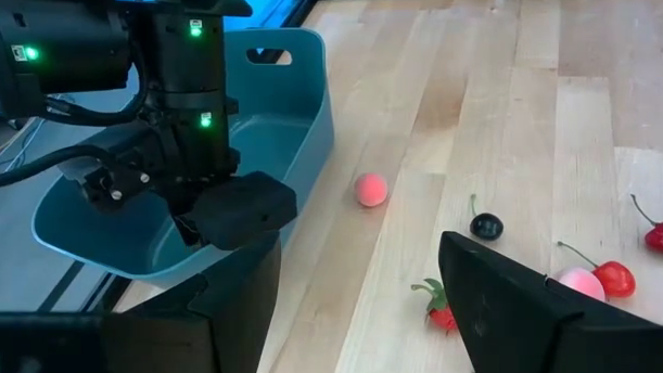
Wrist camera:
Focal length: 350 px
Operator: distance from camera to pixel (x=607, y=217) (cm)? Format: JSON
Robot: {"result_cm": 28.9}
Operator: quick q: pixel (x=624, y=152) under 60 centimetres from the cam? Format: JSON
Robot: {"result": true}
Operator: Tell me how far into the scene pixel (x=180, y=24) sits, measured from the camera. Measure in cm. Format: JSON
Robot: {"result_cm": 20.7}
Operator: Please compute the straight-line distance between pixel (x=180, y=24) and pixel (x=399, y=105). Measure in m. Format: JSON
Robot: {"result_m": 0.282}
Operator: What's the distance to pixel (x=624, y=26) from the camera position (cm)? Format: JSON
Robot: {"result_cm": 41.5}
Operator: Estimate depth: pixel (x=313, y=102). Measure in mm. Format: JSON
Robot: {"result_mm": 420}
